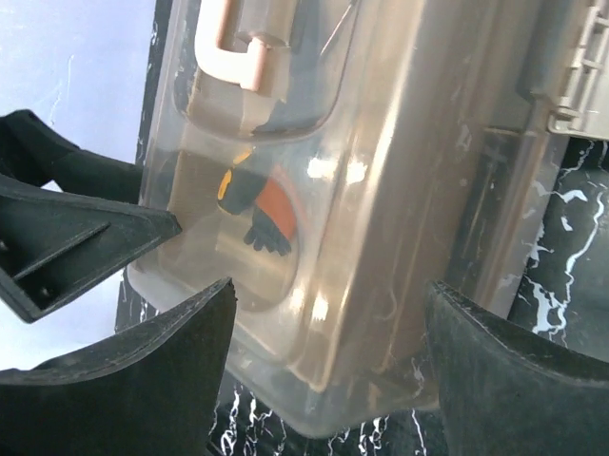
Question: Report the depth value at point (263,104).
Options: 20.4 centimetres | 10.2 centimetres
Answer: 20.4 centimetres

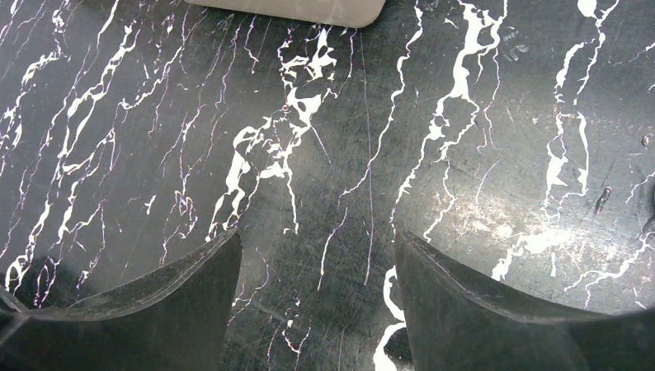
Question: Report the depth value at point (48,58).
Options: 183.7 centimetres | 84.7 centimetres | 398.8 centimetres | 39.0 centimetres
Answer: 39.0 centimetres

